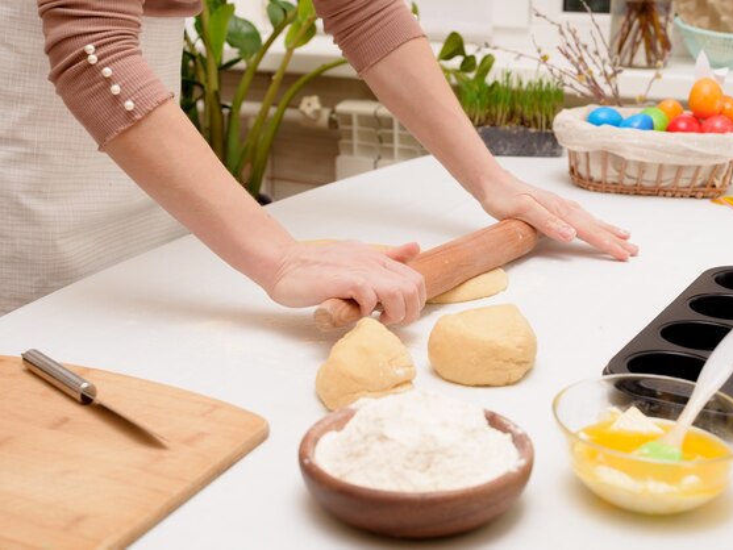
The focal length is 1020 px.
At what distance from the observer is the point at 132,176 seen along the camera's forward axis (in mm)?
1110

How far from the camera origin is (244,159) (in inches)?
97.4

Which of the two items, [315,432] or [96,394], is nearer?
[315,432]

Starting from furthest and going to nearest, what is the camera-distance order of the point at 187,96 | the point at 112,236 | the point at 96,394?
the point at 187,96 → the point at 112,236 → the point at 96,394

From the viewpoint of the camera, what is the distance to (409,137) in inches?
106

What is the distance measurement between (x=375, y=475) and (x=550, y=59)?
6.64ft

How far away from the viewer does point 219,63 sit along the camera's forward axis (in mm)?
2393

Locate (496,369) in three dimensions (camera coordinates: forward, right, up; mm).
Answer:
(926, 118, -85)

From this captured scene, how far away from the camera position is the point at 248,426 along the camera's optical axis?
83cm

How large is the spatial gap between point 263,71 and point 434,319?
1898mm

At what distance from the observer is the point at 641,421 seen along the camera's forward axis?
2.57ft

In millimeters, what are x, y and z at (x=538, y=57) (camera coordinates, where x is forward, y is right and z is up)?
(2555, 431, 544)

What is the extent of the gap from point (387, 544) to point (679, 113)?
114 cm

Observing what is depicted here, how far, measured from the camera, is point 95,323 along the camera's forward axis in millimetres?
1105

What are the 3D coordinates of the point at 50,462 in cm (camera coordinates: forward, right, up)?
(77, -24, -14)

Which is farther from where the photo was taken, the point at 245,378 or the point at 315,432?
the point at 245,378

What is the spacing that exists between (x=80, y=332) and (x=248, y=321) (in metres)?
0.18

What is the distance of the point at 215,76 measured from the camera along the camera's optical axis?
2393 millimetres

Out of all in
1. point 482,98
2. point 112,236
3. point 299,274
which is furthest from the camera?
point 482,98

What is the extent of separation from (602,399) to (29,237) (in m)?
0.89

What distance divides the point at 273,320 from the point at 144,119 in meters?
0.26

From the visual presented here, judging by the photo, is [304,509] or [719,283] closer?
[304,509]

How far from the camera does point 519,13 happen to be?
272cm
